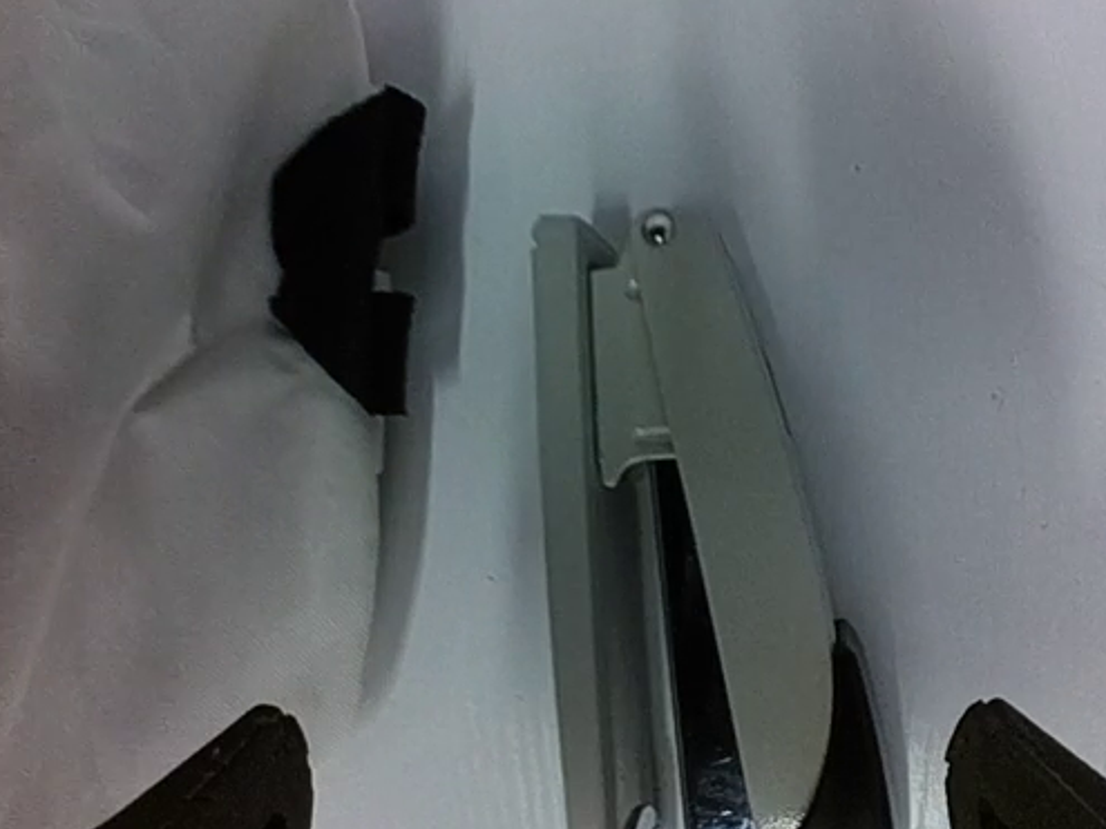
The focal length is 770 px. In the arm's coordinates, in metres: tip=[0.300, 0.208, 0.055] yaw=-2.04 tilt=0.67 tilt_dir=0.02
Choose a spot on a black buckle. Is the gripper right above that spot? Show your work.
Black buckle: at (351, 267)
Spot straight below the gripper: (720, 682)
Error right in the picture ≈ -0.071 m
Error up in the picture ≈ 0.077 m
Picture right, in the arm's axes = (cos(yaw), sin(yaw)) = (cos(-2.04), sin(-2.04)) = (-0.452, -0.892)
Picture up, in the arm's axes = (-sin(yaw), cos(yaw)) = (0.892, -0.452)
Move = error right × picture right + error up × picture up = -0.071 × (-0.452, -0.892) + 0.077 × (0.892, -0.452) = (0.101, 0.029) m
Target = tip + move = (0.300, 0.208) + (0.101, 0.029) = (0.401, 0.237) m
Distance to move = √(0.101² + 0.029²) = 0.105 m
Lined up (within 0.02 m)? 0.105 ≥ 0.02, so no
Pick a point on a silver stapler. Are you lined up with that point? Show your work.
Silver stapler: at (698, 568)
Spot straight below the gripper: (720, 682)
Error right in the picture ≈ -0.005 m
Error up in the picture ≈ 0.020 m
Picture right, in the arm's axes = (cos(yaw), sin(yaw)) = (cos(-2.04), sin(-2.04)) = (-0.452, -0.892)
Picture up, in the arm's axes = (-sin(yaw), cos(yaw)) = (0.892, -0.452)
Move = error right × picture right + error up × picture up = -0.005 × (-0.452, -0.892) + 0.020 × (0.892, -0.452) = (0.020, -0.005) m
Target = tip + move = (0.300, 0.208) + (0.020, -0.005) = (0.320, 0.203) m
Distance to move = √(0.020² + (-0.005)²) = 0.021 m
Lined up (within 0.02 m)? 0.021 ≥ 0.02, so no
